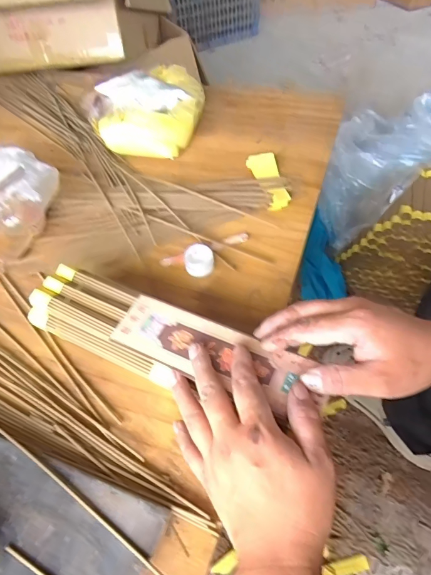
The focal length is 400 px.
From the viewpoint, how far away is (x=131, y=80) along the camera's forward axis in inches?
27.42

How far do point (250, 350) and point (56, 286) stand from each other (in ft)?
0.75

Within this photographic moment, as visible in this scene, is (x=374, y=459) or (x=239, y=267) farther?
(x=374, y=459)

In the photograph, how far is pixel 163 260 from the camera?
0.52 metres

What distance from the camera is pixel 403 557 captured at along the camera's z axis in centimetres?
66.2

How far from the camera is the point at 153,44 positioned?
1.03 meters

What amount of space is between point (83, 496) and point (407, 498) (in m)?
0.62

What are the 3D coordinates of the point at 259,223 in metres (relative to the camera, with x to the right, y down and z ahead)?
(0.061, -0.088, 0.547)

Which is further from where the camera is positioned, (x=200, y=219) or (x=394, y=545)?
(x=394, y=545)

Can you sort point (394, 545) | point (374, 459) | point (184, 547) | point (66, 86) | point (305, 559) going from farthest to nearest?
point (66, 86) > point (374, 459) > point (394, 545) > point (184, 547) > point (305, 559)

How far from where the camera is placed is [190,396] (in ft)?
1.16

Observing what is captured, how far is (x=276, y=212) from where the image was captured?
560 mm

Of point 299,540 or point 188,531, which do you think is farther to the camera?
point 188,531

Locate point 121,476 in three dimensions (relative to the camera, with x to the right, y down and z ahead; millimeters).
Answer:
(-86, 173, 363)

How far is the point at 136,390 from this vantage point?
42.0 cm

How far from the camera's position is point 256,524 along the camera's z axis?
279 mm

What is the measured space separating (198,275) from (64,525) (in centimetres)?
29.2

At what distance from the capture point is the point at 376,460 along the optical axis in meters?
0.75

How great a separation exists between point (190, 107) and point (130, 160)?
135mm

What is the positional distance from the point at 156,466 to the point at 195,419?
0.07 metres

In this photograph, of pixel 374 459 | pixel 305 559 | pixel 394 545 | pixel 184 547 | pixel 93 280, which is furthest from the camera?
pixel 374 459

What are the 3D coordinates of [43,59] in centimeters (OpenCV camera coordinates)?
(-34.8, -46.2, 80.4)

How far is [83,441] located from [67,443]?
16 mm
